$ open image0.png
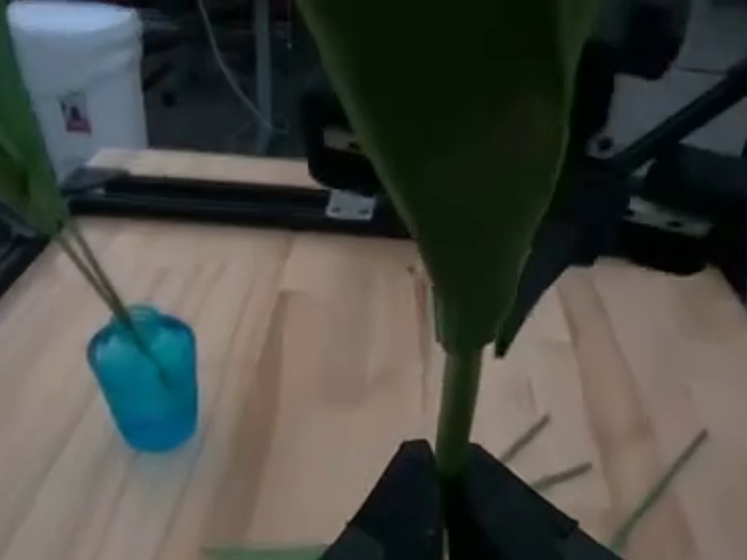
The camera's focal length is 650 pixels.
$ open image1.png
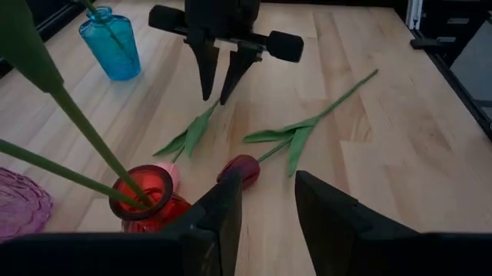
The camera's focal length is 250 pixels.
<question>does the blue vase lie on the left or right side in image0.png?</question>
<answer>left</answer>
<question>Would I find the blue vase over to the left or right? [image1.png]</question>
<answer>left</answer>
